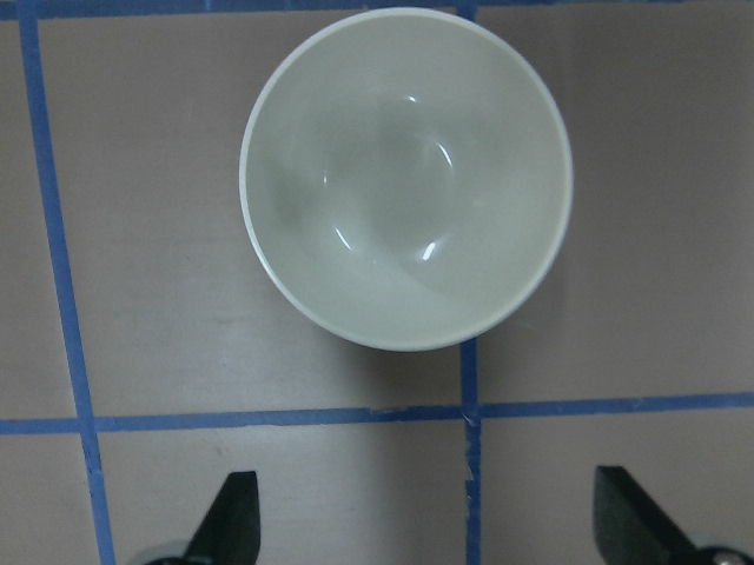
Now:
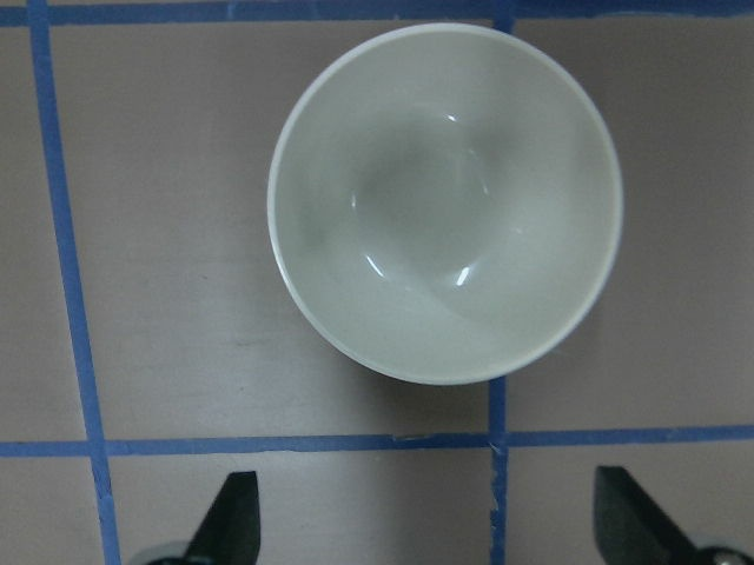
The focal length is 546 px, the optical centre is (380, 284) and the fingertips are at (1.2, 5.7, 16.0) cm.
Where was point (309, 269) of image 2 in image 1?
[284, 246]
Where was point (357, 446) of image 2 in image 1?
[336, 420]
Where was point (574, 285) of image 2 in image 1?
[528, 252]
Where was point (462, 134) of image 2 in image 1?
[427, 116]
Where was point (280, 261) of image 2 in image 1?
[254, 240]
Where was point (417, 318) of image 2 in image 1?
[386, 289]
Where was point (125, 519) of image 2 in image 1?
[115, 493]
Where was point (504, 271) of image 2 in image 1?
[467, 244]
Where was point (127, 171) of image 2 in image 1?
[112, 156]
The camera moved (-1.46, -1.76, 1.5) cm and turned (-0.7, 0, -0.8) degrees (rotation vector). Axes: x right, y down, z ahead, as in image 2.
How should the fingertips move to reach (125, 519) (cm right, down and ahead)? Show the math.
Same point in image 1: (115, 493)
Lens distortion: small
Corrected for the turn = (115, 493) rotated by (0.7, 0, 0.8) degrees = (113, 482)
Shift in y = 482 - 519 = -37 px
Pixels from centre = 482 - 284 = 198 px
Depth = (focal length * move down - pixels from centre * move ahead) / shift = (546 * (-1.76) - 198 * 1.5) / (-37) = (-960.96 - 297) / (-37) = -1257.96 / (-37) = 34.0 cm
Right of the camera = (x - centre x) * depth / focal length = (125 - 380) * 34.0 / 546 = -15.9 cm
Down from the camera = (y - centre y) * depth / focal length = (519 - 284) * 34.0 / 546 = 14.6 cm
Offset = (right, down, depth) - fingertips = (-15.9, 14.6, 34.0) - (1.2, 5.7, 16.0) = (-17.1, 8.9, 18.0) cm
Between the fingers? no
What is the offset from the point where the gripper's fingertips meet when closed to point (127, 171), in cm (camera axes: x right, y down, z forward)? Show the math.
Same point in image 1: (112, 156)
Lens distortion: small
Corrected for the turn = (112, 156) rotated by (0.7, 0, 0.8) degrees = (113, 145)
Shift in y = 145 - 171 = -26 px
Pixels from centre = 145 - 284 = -139 px
Depth = (focal length * move down - pixels from centre * move ahead) / shift = (546 * (-1.76) - (-139) * 1.5) / (-26) = (-960.96 - (-208.5)) / (-26) = -752.46 / (-26) = 28.9 cm
Right of the camera = (x - centre x) * depth / focal length = (127 - 380) * 28.9 / 546 = -13.4 cm
Down from the camera = (y - centre y) * depth / focal length = (171 - 284) * 28.9 / 546 = -6.0 cm
Offset = (right, down, depth) - fingertips = (-13.4, -6.0, 28.9) - (1.2, 5.7, 16.0) = (-14.6, -11.7, 12.9) cm
Between the fingers? no
